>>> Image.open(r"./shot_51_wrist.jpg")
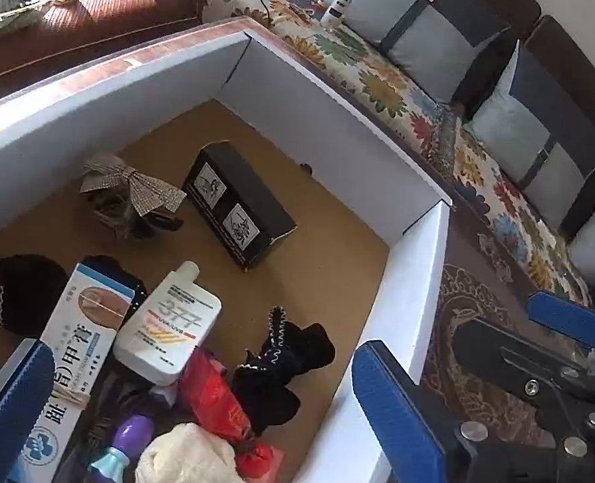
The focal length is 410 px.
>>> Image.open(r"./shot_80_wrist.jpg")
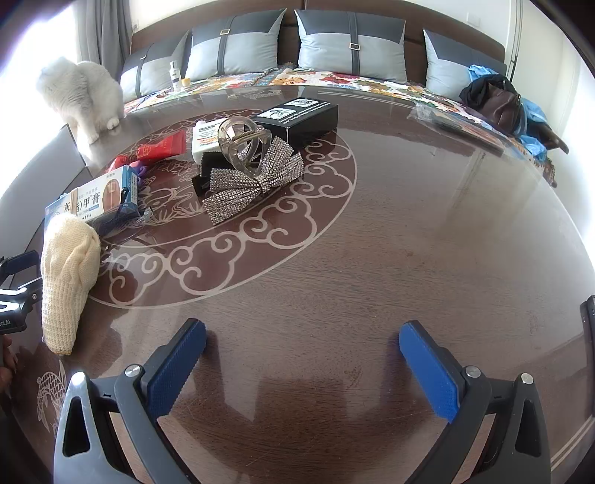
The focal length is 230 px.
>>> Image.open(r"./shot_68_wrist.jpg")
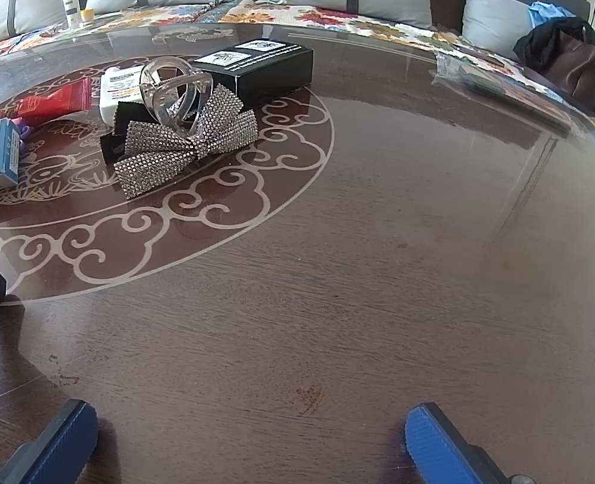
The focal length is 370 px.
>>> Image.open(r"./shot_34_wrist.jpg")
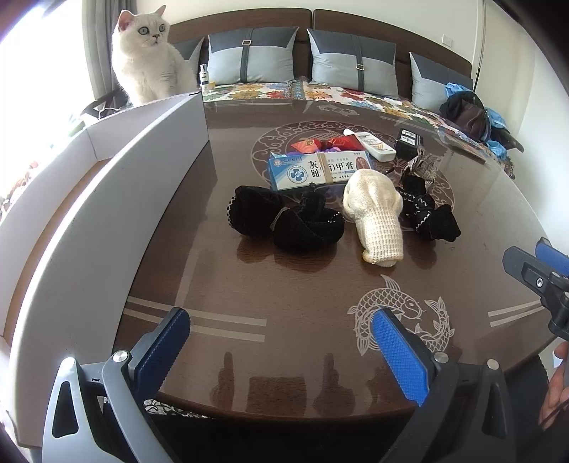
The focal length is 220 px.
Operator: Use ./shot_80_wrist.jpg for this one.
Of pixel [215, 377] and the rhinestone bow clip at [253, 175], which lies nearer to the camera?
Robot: Pixel [215, 377].
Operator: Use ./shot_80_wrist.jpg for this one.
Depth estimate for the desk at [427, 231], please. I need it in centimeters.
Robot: Roughly 15.5cm.
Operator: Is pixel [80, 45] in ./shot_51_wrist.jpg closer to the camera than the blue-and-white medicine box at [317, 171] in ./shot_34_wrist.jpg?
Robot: No.
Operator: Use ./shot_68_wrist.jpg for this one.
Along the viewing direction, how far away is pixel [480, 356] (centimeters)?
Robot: Roughly 13.2cm.
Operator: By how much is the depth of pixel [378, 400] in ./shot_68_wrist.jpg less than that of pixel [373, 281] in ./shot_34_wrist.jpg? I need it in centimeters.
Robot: 7.6cm.
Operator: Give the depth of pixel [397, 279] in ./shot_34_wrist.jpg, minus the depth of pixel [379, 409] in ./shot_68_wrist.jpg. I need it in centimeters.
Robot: 7.9cm.
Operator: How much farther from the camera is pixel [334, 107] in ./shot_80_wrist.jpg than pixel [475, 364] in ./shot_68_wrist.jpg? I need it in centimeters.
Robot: 9.7cm.
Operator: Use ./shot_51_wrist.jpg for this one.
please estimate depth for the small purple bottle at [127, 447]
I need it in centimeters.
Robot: Roughly 20.6cm.
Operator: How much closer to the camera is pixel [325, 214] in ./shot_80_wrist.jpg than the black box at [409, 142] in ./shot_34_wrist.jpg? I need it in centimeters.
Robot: 15.9cm.
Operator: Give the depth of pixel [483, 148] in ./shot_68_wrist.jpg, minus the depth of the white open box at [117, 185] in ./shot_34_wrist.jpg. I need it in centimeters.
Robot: 11.1cm.
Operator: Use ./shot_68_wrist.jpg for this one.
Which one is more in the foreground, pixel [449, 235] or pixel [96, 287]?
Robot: Pixel [96, 287].
